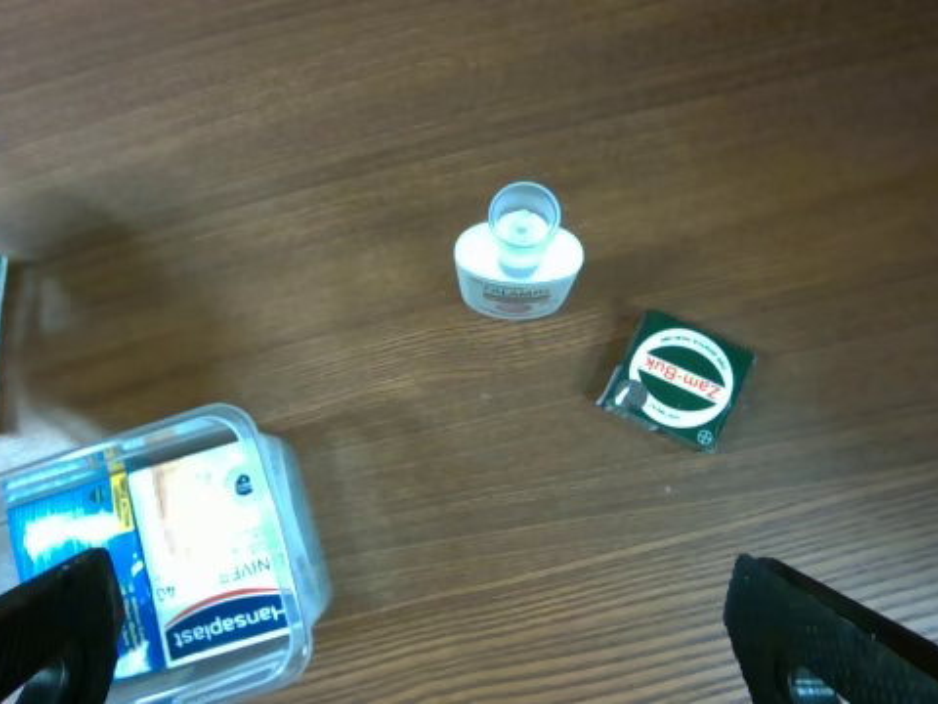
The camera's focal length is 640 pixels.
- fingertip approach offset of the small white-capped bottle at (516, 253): 206 mm.
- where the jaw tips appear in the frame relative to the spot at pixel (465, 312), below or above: Below.
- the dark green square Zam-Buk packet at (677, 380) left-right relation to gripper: Right.
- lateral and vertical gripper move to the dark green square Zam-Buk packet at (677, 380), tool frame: Right 132 mm, down 93 mm.
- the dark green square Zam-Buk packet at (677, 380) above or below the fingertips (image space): Above.
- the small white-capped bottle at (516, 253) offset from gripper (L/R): Right 33 mm.
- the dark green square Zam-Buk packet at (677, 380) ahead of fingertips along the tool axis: 247 mm.
